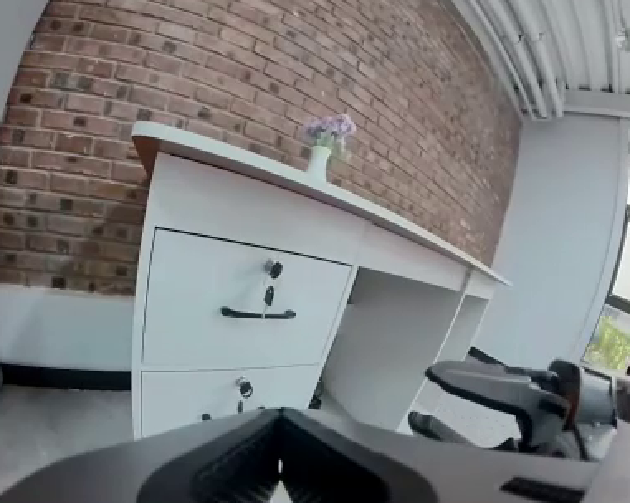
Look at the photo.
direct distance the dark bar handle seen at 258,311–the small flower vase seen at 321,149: 0.584 meters
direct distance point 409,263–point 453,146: 1.398 meters
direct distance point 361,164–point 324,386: 1.041 meters
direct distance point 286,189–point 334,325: 0.245 meters
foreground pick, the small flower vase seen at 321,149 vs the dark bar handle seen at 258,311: the dark bar handle
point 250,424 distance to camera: 0.076 meters
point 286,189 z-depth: 0.318 meters
